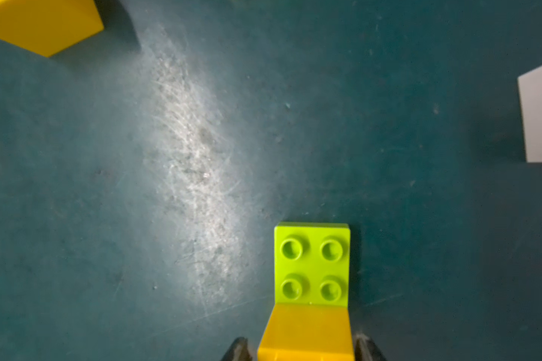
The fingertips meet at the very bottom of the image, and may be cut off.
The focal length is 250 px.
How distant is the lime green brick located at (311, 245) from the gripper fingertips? ~3.9 centimeters
